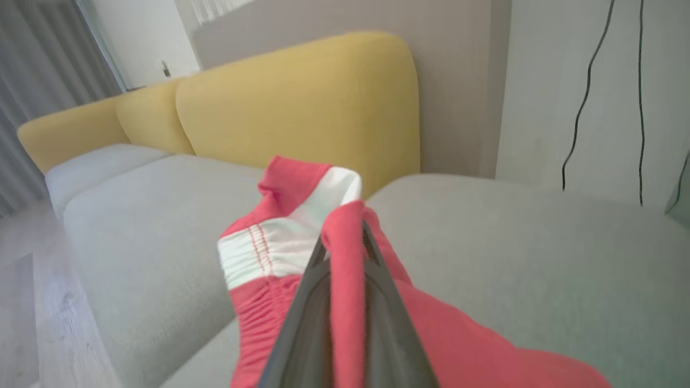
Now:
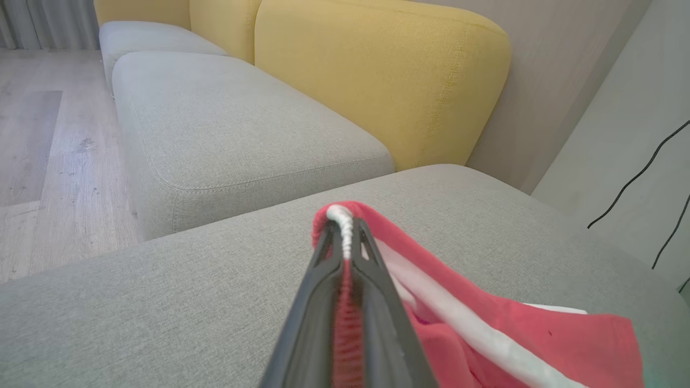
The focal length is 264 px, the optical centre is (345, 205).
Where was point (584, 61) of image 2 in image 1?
[479, 28]
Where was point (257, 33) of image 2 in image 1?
[184, 124]
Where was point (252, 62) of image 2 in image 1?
[192, 152]
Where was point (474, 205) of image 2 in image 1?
[428, 227]
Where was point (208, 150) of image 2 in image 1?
[155, 286]
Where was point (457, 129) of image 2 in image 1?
[393, 142]
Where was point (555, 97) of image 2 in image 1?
[469, 71]
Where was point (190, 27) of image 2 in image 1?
[128, 140]
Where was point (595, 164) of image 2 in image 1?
[540, 108]
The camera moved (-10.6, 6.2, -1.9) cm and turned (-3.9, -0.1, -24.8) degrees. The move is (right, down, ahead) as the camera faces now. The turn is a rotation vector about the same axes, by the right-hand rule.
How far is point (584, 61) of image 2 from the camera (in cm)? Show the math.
Same point in image 1: (479, 28)
Lens distortion: too large to triangulate
Estimated depth ≈ 62.7 cm
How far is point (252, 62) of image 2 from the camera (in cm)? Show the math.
Same point in image 1: (192, 152)
Lens distortion: small
Corrected for the turn = (192, 152) rotated by (3.9, 0.1, 24.8) degrees = (230, 73)
Disparity in x = 230 - 252 = -22 px
Pixels from centre = 230 - 345 = -115 px
Depth = (focal length * move right - pixels from centre * move ahead) / disparity = (264 * (-10.6) - (-115) * (-1.9)) / (-22) = (-2798.4 - 218.5) / (-22) = -3016.9 / (-22) = 137.1 cm
